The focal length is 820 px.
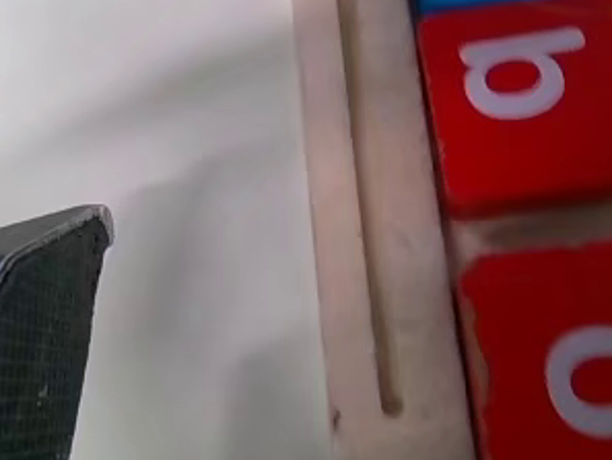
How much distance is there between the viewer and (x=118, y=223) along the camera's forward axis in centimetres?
12.5

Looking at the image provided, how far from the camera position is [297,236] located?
0.394ft

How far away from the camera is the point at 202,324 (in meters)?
0.118

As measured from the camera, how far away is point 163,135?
0.129 meters

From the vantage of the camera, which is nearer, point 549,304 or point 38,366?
point 38,366

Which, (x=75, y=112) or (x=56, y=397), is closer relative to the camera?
(x=56, y=397)

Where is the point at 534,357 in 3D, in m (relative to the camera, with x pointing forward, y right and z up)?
(0.103, 0.029, -0.016)

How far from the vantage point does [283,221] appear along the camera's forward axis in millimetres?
121

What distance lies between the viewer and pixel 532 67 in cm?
11.6

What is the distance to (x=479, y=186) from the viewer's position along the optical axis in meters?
0.112

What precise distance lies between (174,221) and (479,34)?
0.176 ft

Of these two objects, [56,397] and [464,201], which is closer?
[56,397]

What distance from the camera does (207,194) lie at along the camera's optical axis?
12.5cm

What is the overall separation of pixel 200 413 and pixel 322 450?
18 mm

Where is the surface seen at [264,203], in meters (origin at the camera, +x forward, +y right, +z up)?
(0.123, -0.006, 0.004)

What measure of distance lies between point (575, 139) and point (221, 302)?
5.5 centimetres

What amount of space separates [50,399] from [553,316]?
0.201 ft

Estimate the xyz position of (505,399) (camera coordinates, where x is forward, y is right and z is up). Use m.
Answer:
(0.102, 0.025, -0.021)

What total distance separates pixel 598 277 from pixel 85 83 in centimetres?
8.6

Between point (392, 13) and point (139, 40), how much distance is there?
0.140 ft

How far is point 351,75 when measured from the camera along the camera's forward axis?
0.411ft
